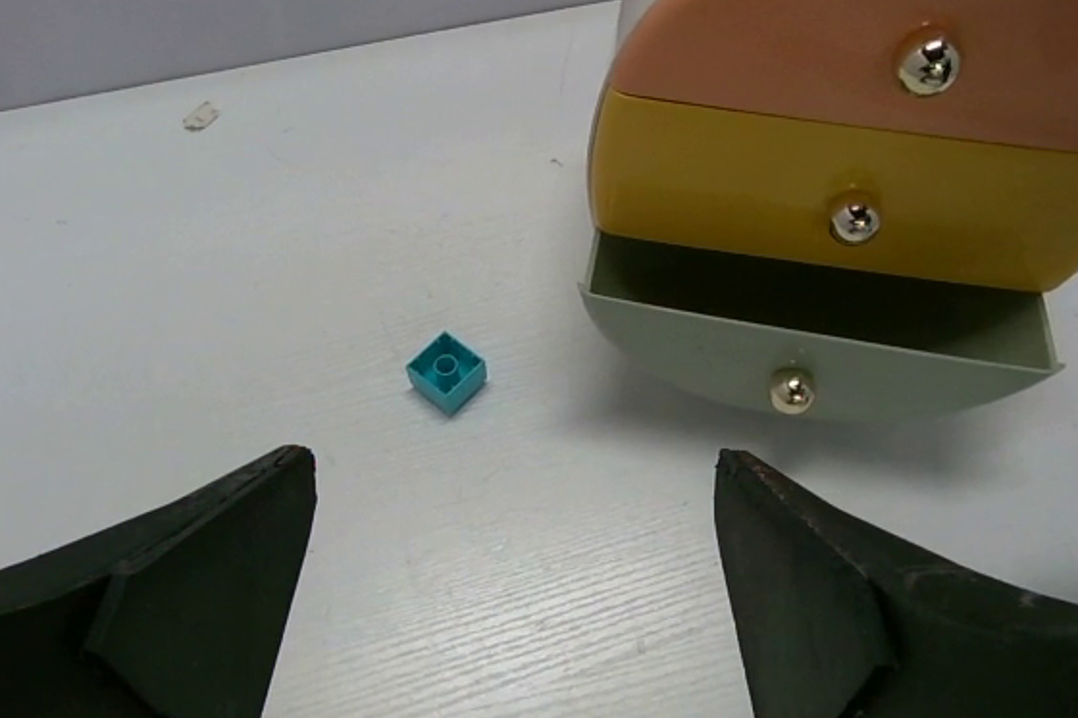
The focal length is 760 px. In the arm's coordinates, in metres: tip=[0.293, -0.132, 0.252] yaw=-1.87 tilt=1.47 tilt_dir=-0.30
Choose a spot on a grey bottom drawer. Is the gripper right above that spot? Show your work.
Grey bottom drawer: at (801, 364)
Where the gripper would land: (516, 703)
Error right in the image ≈ 0.135 m
Error up in the image ≈ 0.140 m
Image right, in the arm's axes = (cos(yaw), sin(yaw)) = (cos(-1.87), sin(-1.87)) = (-0.295, -0.956)
Image up, in the arm's axes = (-sin(yaw), cos(yaw)) = (0.956, -0.295)
Move = error right × image right + error up × image up = 0.135 × (-0.295, -0.956) + 0.140 × (0.956, -0.295) = (0.094, -0.170) m
Goal = tip + move = (0.293, -0.132) + (0.094, -0.170) = (0.387, -0.302) m
Distance to move = √(0.094² + (-0.170)²) = 0.194 m
Lined up (within 0.02 m)? 0.194 ≥ 0.02, so no
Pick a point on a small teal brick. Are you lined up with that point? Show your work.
Small teal brick: at (443, 374)
Where the gripper would land: (516, 703)
Error right in the image ≈ -0.043 m
Error up in the image ≈ 0.164 m
Image right, in the arm's axes = (cos(yaw), sin(yaw)) = (cos(-1.87), sin(-1.87)) = (-0.295, -0.956)
Image up, in the arm's axes = (-sin(yaw), cos(yaw)) = (0.956, -0.295)
Move = error right × image right + error up × image up = -0.043 × (-0.295, -0.956) + 0.164 × (0.956, -0.295) = (0.169, -0.007) m
Goal = tip + move = (0.293, -0.132) + (0.169, -0.007) = (0.462, -0.139) m
Distance to move = √(0.169² + (-0.007)²) = 0.169 m
Lined up (within 0.02 m)? 0.169 ≥ 0.02, so no
